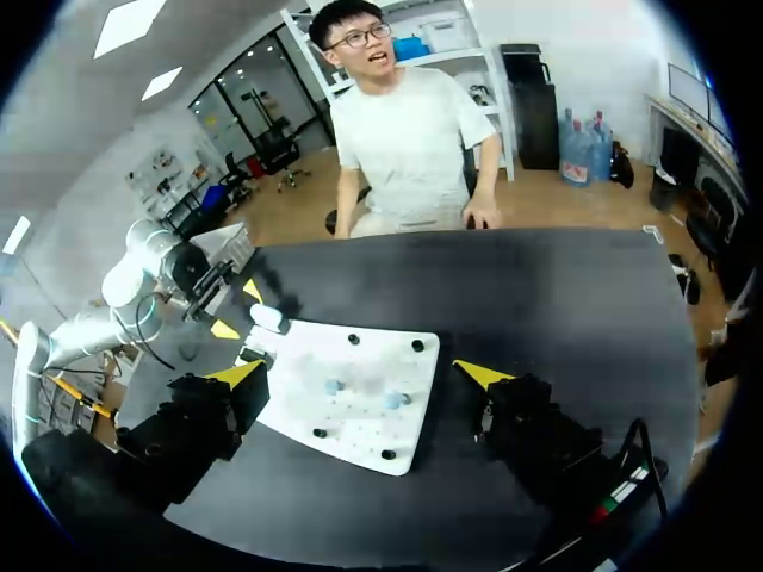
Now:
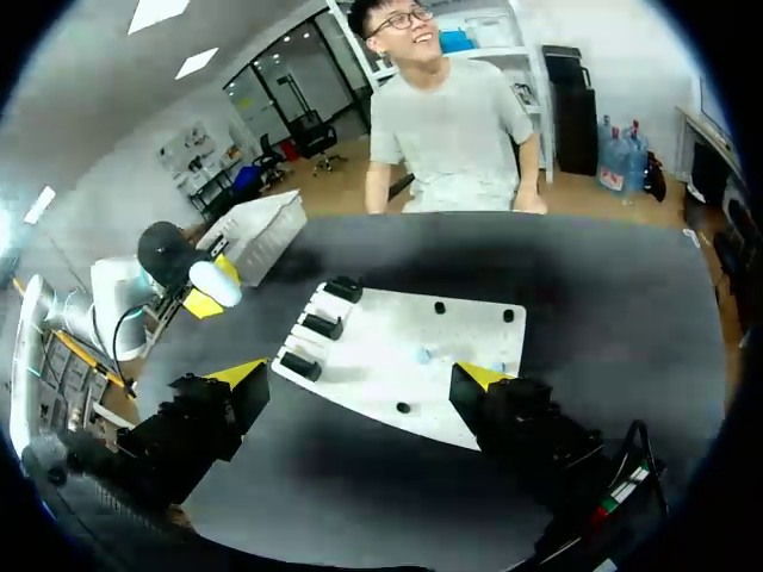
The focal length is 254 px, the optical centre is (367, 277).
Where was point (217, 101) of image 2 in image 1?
[183, 121]
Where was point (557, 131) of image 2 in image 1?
[517, 129]
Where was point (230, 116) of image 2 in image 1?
[196, 135]
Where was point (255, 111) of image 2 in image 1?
[220, 129]
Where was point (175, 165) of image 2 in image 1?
[144, 188]
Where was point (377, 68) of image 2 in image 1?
[333, 81]
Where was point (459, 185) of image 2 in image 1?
[407, 199]
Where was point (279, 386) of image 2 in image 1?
hidden
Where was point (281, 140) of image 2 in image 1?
[247, 157]
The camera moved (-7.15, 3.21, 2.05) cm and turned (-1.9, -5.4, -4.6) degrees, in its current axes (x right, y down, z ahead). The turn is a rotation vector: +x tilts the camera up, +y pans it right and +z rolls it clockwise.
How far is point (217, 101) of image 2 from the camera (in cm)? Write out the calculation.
Same point in image 1: (183, 121)
Lens distortion: too large to triangulate
Estimated depth ≈ 318.0 cm
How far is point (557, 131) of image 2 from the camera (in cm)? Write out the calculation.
Same point in image 1: (517, 129)
Lens distortion: too large to triangulate
Estimated depth ≈ 129.0 cm
